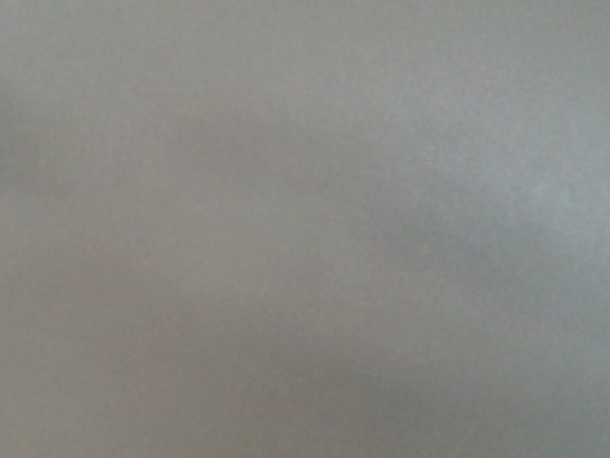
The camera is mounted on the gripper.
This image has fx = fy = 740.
Does pixel [168, 236] fall at a range of less than 9 in from the camera? (yes/no)

No

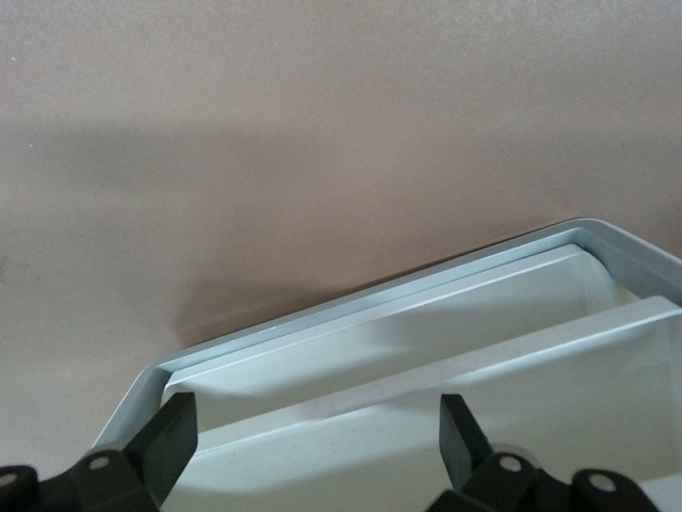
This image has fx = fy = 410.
Does pixel [179, 463] fall at a range of less than 10 in from the camera? (yes/no)

Yes

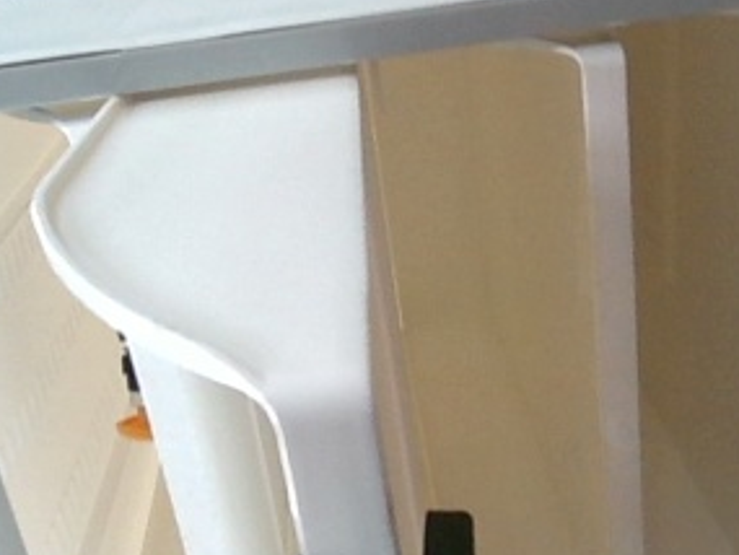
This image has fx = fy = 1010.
Does pixel [317, 50] fall at a range of less than 15 in from the camera? (yes/no)

Yes

